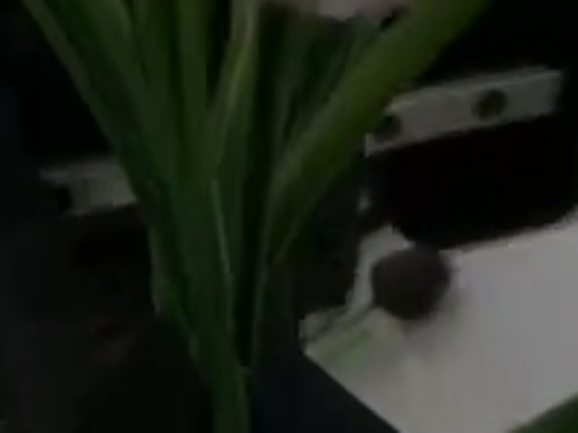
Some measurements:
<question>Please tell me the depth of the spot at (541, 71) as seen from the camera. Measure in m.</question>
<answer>0.185 m.</answer>
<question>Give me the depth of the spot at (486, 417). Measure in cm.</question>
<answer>44.3 cm.</answer>
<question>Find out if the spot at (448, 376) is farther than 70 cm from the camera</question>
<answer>No.</answer>
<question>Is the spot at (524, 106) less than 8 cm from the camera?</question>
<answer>No.</answer>
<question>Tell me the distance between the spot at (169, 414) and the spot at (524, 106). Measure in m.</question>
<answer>0.126 m.</answer>
